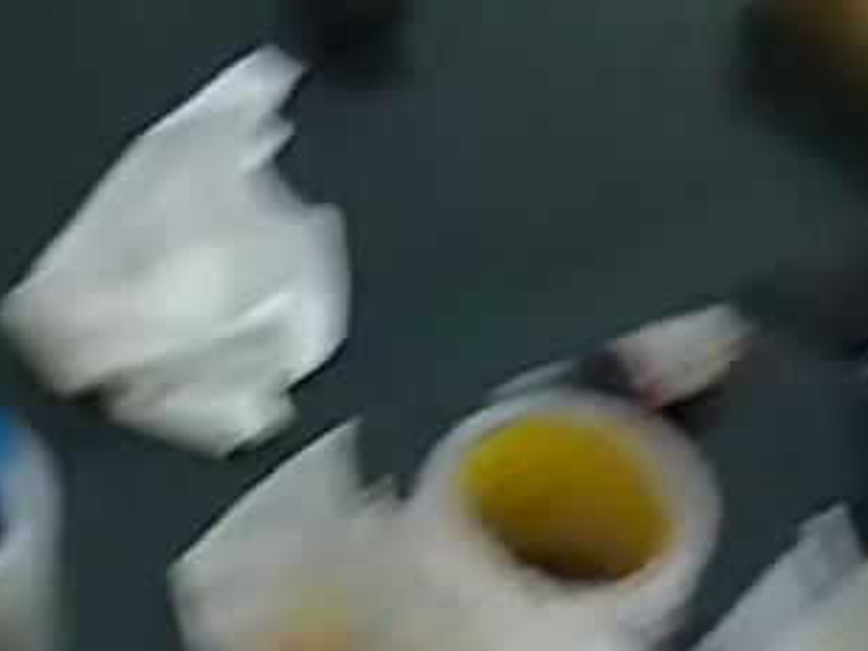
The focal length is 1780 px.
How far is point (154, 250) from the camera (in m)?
0.79
